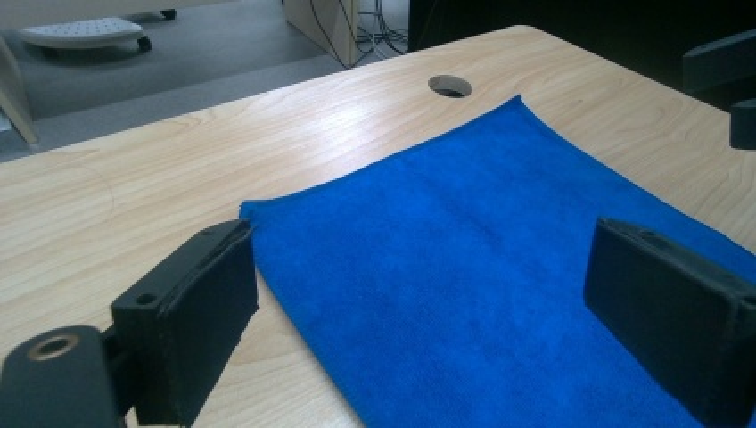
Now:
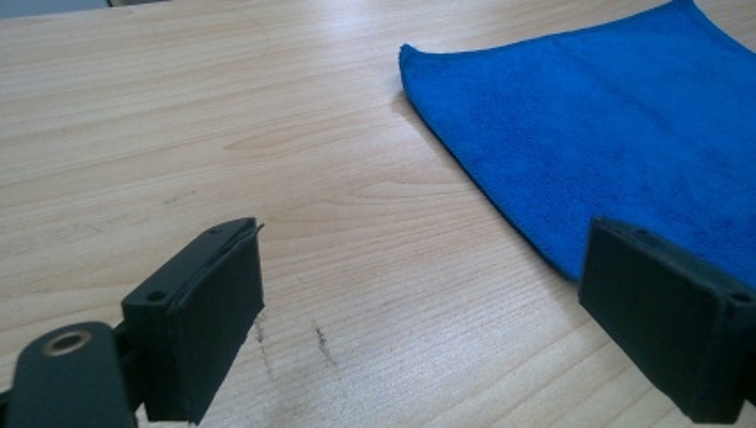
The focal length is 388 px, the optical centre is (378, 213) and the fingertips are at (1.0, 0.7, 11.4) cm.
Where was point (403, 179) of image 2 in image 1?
[240, 359]
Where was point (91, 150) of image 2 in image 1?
out of view
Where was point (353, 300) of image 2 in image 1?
out of view
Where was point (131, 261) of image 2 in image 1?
out of view
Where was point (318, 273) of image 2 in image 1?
out of view
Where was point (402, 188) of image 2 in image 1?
[238, 370]
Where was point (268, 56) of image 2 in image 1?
[110, 221]
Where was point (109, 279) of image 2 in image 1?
out of view
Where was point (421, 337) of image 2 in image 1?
out of view
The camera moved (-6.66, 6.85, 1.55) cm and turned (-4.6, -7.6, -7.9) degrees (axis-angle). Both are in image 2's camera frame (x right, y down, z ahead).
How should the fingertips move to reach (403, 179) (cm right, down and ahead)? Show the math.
In image 1: (240, 359)
Lens distortion: small
Corrected for the turn = (240, 359) rotated by (4.6, 7.6, 7.9) degrees = (283, 304)
Shift in y = 304 - 179 = 125 px
Pixels from centre = 304 - 213 = 91 px
Depth = (focal length * move down - pixels from centre * move ahead) / shift = (388 * 6.85 - 91 * 1.55) / 125 = (2657.8 - 141.05) / 125 = 2516.75 / 125 = 20.1 cm
Right of the camera = (x - centre x) * depth / focal length = (403 - 378) * 20.1 / 388 = 1.3 cm
Down from the camera = (y - centre y) * depth / focal length = (179 - 213) * 20.1 / 388 = -1.8 cm
From the fingertips = (right, down, depth) - fingertips = (1.3, -1.8, 20.1) - (1.0, 0.7, 11.4) = (0.3, -2.5, 8.7) cm
Between the fingers? no
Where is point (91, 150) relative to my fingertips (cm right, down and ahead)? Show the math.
In image 1: out of view, so can't triangulate
Depth ≈ 19.6 cm
Right of the camera ≈ -14.7 cm
Down from the camera ≈ -3.2 cm
From the fingertips = (right, down, depth) - fingertips = (-14.7, -3.2, 19.6) - (1.0, 0.7, 11.4) = (-15.7, -3.9, 8.2) cm
Between the fingers? no
